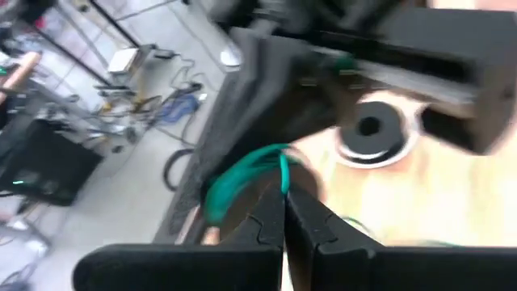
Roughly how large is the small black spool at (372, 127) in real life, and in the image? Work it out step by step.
True size ≈ 6.8 cm
Opposite edges: (371, 102), (374, 164)
Size in pixels = √((374 − 371)² + (164 − 102)²) = 62 px
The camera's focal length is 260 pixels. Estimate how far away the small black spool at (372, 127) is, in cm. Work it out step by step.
Distance from the camera = focal length × true size ÷ size in pixels = 260 × 6.8 ÷ 62 = 28.5 cm
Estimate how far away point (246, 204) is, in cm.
13.0
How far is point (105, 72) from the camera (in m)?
2.673
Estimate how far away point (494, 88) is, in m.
0.084
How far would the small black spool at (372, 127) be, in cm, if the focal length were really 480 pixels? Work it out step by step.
Distance from the camera = focal length × true size ÷ size in pixels = 480 × 6.8 ÷ 62 = 52.6 cm
